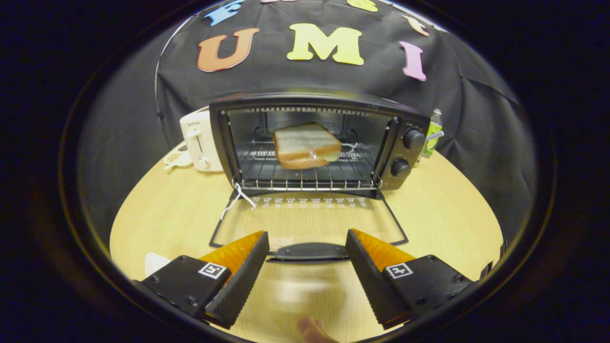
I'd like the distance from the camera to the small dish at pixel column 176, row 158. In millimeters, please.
Close to 348 mm.
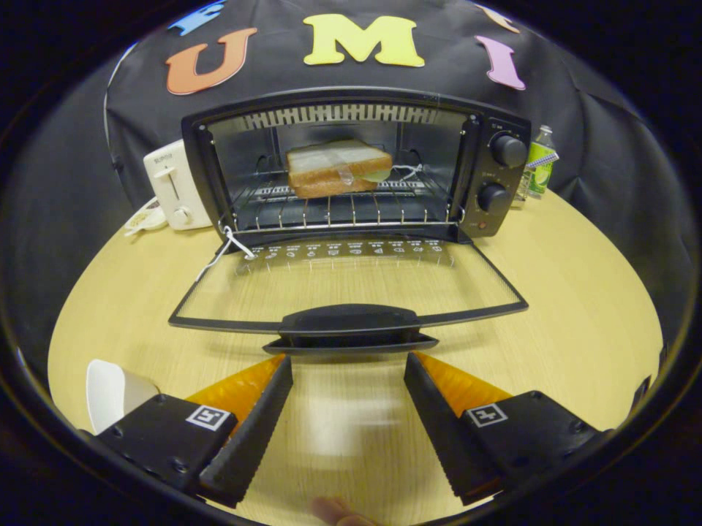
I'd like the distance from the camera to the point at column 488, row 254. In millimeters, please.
Close to 266 mm.
